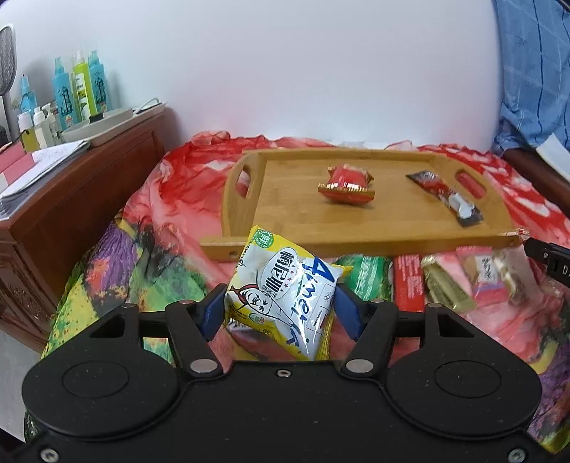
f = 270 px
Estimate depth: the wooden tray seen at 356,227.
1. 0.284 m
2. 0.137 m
1
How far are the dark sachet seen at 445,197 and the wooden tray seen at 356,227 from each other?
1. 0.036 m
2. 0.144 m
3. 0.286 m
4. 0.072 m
2
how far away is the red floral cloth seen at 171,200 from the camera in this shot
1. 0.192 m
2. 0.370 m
2
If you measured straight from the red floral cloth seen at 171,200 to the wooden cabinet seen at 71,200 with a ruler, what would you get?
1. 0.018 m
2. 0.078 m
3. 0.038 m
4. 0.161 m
4
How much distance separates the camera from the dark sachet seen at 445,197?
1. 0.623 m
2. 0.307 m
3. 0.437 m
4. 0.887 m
2
